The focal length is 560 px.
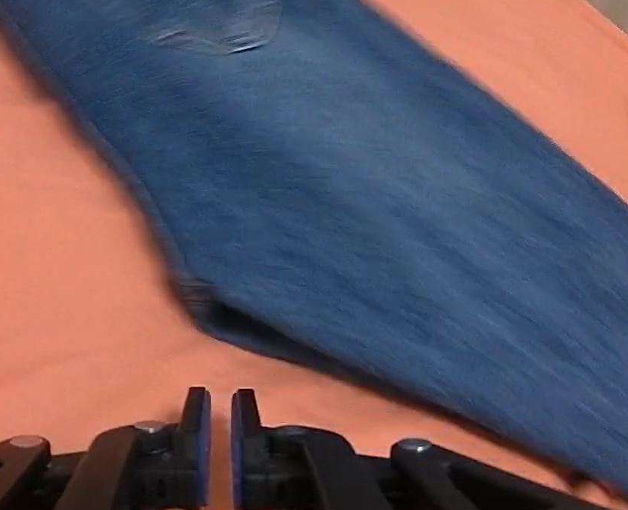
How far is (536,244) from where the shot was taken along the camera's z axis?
27.0 cm

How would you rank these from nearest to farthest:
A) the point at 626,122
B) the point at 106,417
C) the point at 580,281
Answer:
the point at 106,417 → the point at 580,281 → the point at 626,122

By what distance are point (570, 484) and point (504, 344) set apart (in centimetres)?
6.6

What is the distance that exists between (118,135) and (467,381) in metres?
0.161

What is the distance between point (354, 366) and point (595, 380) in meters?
0.128

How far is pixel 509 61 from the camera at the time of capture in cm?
40.0

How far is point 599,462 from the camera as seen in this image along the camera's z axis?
0.203m

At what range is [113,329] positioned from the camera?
0.520 ft

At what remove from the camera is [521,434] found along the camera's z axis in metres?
0.194

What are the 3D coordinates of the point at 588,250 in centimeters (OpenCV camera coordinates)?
(15.7, -0.3, 29.0)

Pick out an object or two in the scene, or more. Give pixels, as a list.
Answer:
- jeans (348, 149)

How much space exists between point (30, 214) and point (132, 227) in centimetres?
3.5

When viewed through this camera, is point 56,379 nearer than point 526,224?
Yes

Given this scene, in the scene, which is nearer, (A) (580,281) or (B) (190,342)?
(B) (190,342)

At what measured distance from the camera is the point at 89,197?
7.20 inches

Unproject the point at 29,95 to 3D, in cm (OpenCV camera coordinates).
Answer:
(-11.4, -6.7, 20.0)

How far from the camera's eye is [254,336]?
176mm

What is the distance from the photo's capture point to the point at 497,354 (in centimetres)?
21.2
